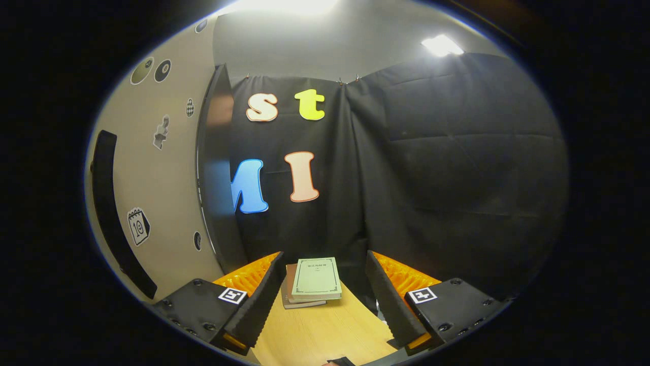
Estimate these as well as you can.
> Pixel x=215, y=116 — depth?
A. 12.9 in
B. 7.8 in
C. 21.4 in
A
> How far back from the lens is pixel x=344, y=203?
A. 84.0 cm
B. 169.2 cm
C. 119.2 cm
A
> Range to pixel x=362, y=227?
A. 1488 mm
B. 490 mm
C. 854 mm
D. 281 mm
C
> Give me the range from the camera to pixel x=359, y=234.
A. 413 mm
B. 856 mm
B
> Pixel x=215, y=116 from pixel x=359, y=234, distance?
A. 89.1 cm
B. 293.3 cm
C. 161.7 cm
A
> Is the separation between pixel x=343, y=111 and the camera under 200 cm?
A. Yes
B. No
A
